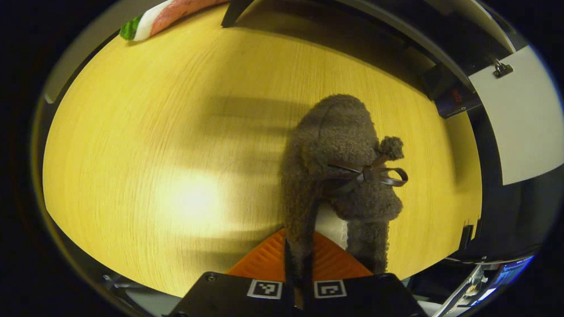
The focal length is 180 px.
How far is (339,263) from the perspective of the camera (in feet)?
0.281

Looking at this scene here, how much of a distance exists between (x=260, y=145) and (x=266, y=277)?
0.131 m

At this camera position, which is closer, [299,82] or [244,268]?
[244,268]

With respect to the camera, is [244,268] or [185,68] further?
[185,68]

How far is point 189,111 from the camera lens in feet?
0.541

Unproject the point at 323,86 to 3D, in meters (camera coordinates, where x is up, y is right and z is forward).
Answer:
(0.107, 0.053, 0.215)

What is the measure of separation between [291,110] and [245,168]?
8.7cm

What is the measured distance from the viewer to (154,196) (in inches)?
5.34

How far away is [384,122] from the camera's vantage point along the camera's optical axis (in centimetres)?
23.1

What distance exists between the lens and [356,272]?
0.241ft

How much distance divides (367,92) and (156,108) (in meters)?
0.285

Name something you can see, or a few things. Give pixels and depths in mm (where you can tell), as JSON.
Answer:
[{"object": "wooden floor", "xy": [192, 201], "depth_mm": 145}, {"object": "fuzzy shoe", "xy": [342, 178]}]

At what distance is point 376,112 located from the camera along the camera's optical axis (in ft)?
0.755

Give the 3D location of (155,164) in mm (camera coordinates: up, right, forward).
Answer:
(-6, -123, 143)

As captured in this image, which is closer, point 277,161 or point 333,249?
point 333,249

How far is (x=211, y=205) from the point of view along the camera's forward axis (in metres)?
0.148

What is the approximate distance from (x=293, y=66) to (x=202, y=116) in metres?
0.139

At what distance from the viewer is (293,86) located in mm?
203
